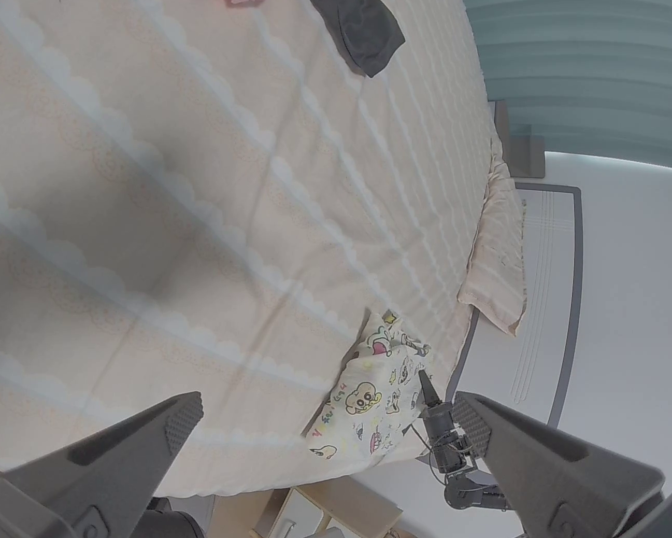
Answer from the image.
[request] Next: pixel (x=103, y=140) or pixel (x=321, y=200), which is closer to the camera? Reply in plain English.
[reply] I'd say pixel (x=103, y=140).
[request] Checking: how far is pixel (x=122, y=127) from my camera right now? Reply in plain English.
[reply] Depth: 121 mm.
[request] How far from pixel (x=420, y=204) is pixel (x=122, y=127)? Reply in plain English.
[reply] The distance is about 441 mm.
[request] How much distance separates the camera from pixel (x=420, y=204)? Reply in plain English.
[reply] Its depth is about 462 mm.
[request] I need the actual distance from pixel (x=319, y=69) to pixel (x=374, y=193), not the on-screen one. Reply in plain English.
[reply] ~163 mm
[request] Checking: how far is pixel (x=220, y=171) from my camera right now? Reply in plain English.
[reply] It's roughly 179 mm from the lens.
[request] Distance, pixel (x=103, y=140) to pixel (x=220, y=171)? Reply in plain English.
[reply] Estimated: 82 mm.
